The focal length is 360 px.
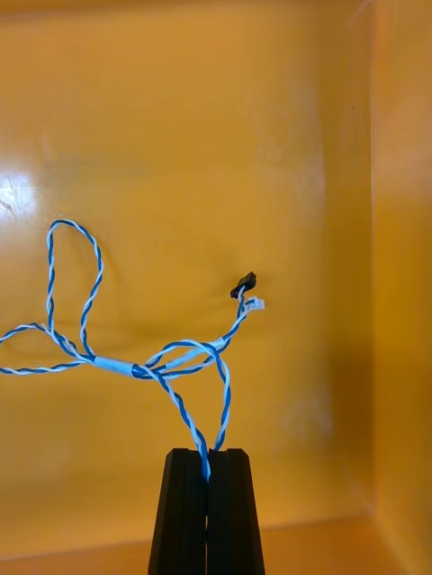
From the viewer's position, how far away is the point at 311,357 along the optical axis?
18.4 cm

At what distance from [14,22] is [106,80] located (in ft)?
0.142

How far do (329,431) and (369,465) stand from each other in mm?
33

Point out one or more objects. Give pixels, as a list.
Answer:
- twisted blue-and-white cable (134, 368)

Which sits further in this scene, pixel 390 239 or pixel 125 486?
pixel 125 486

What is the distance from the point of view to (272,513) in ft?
0.655

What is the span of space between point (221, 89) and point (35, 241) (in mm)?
110

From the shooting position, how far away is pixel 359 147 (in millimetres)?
166

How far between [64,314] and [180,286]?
0.058m

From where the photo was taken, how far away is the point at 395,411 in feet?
0.585

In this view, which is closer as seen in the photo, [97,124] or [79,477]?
[97,124]

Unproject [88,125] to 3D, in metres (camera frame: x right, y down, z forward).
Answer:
(-0.054, -0.073, 0.158)

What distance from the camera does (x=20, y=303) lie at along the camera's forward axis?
0.561 ft

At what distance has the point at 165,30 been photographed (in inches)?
5.99

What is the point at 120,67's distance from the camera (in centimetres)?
15.4

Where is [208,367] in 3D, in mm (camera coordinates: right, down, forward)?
(0, 41, 182)

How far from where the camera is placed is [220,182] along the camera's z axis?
0.542 ft
